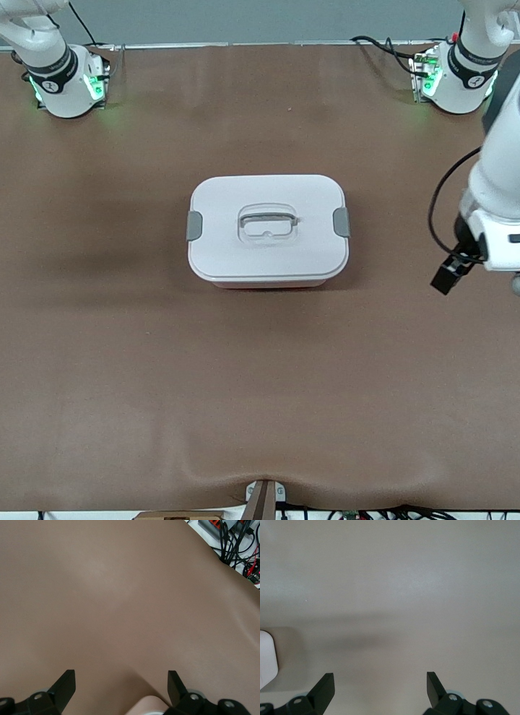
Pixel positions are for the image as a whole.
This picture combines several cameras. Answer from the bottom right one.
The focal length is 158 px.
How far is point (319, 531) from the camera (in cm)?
53.0
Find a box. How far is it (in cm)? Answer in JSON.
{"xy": [267, 658], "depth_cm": 53.3}
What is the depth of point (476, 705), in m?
0.101
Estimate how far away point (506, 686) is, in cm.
59.5
